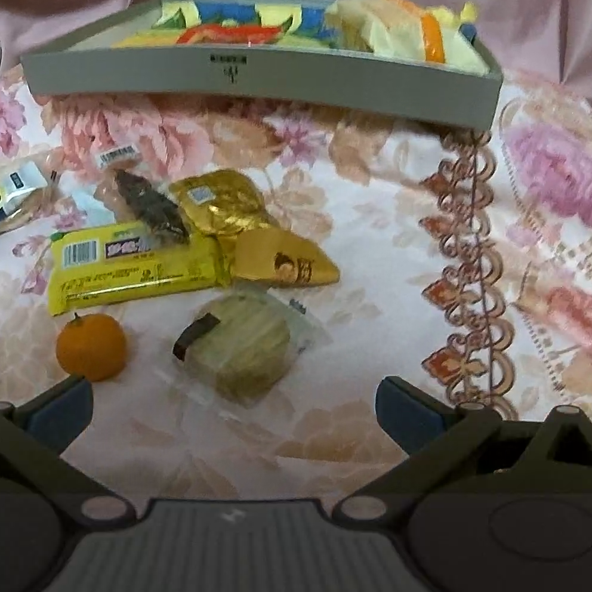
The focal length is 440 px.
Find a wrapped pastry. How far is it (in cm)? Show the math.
Position in the image: (247, 348)
Endpoints: (206, 384), (281, 301)
Span in pixels = √((281 - 206)² + (384 - 301)²) = 112 px
Physical span ≈ 5.5 cm
Distance = focal length · physical span / span in pixels = 440 · 5.5 / 112 = 21.6 cm
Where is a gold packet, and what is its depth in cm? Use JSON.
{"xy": [229, 204], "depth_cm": 26.1}
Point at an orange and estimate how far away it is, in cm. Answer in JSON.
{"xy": [92, 348], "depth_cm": 20.1}
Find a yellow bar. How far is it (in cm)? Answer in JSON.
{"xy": [133, 270], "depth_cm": 24.8}
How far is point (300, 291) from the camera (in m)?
0.24
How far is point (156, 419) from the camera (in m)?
0.20
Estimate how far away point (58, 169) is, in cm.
34.4
